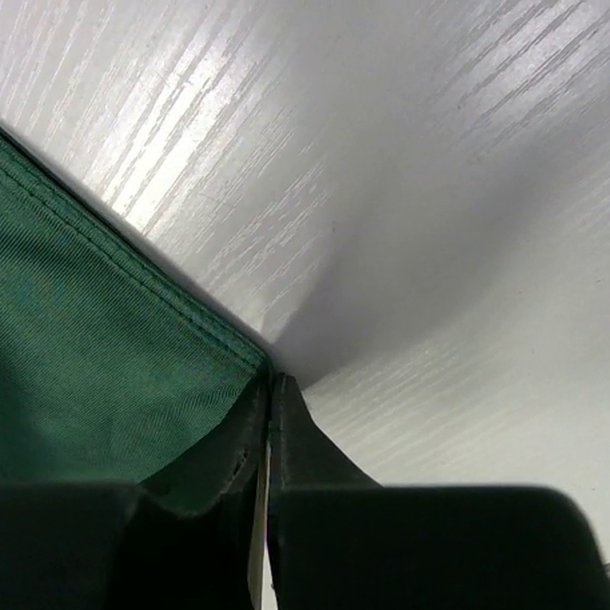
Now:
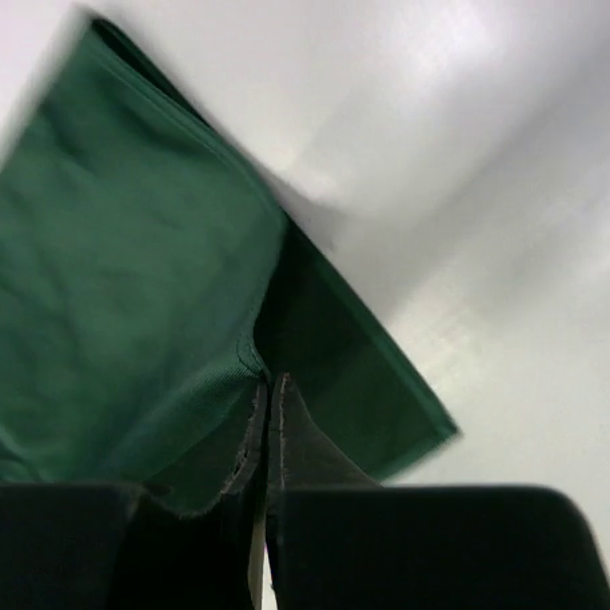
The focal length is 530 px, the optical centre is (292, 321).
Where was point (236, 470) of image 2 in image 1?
on the gripper
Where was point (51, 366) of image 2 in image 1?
out of view
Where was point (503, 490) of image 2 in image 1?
on the gripper
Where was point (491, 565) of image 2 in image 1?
on the gripper
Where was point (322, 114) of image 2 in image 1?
out of view
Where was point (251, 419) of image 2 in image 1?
on the gripper
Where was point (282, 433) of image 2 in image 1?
on the gripper
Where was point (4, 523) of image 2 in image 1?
on the gripper
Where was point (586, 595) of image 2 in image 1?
on the gripper
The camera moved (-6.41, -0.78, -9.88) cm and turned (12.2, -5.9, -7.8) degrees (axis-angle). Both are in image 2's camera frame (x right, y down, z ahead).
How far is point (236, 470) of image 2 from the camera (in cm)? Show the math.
In image 1: it moves with the camera, so can't triangulate
Depth ≈ 8.3 cm
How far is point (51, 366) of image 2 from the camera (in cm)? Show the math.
In image 1: out of view, so can't triangulate
Depth ≈ 28.9 cm
